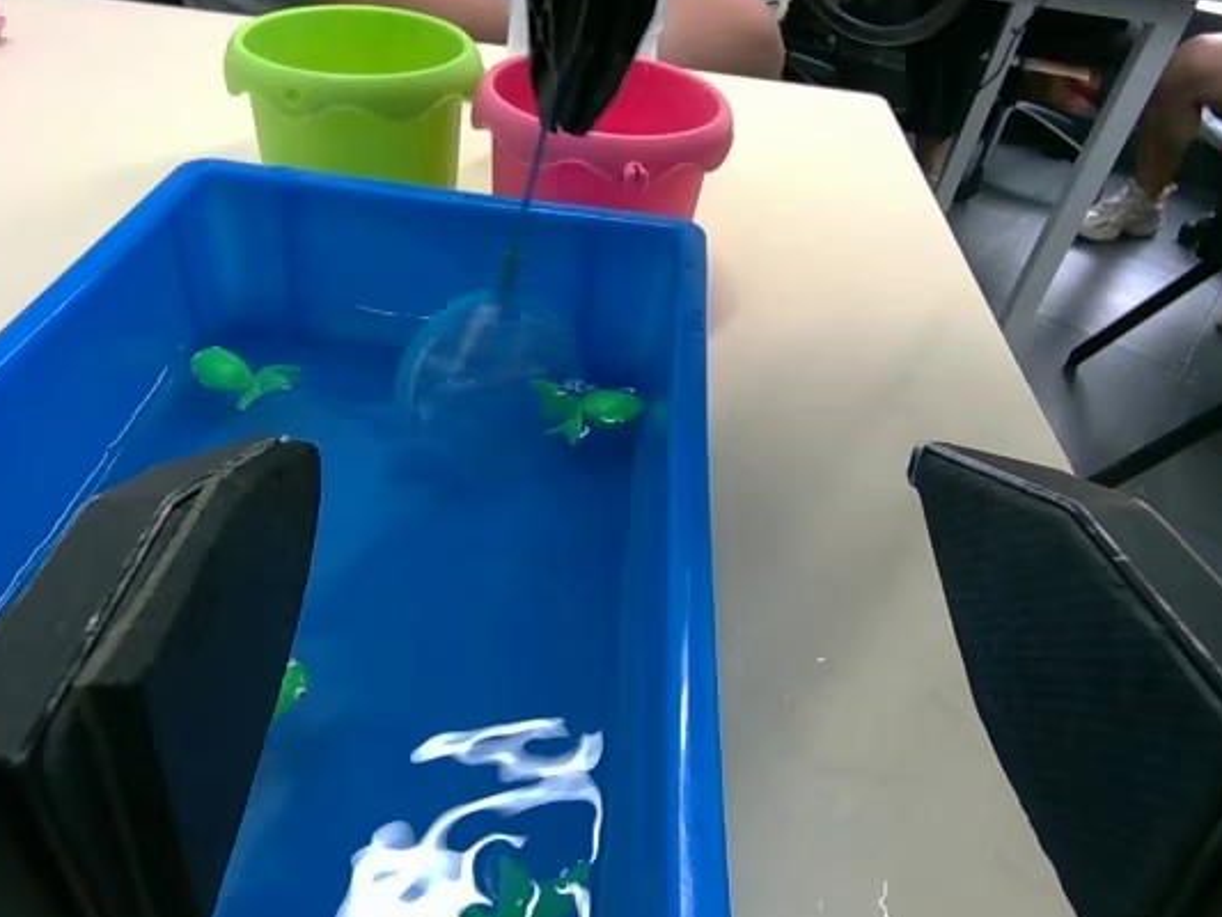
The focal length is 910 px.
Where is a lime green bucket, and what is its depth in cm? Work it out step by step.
Position in the image: (354, 81)
Endpoints: (223, 71), (462, 104)
Size in pixels = sqrt((462 - 223)^2 + (104 - 71)^2) = 241 px
Real size: about 10.4 cm
Distance = focal length * real size / size in pixels = 910 * 10.4 / 241 = 39.3 cm
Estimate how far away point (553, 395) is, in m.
0.34
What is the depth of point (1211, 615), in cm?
6.3
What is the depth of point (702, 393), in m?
0.26
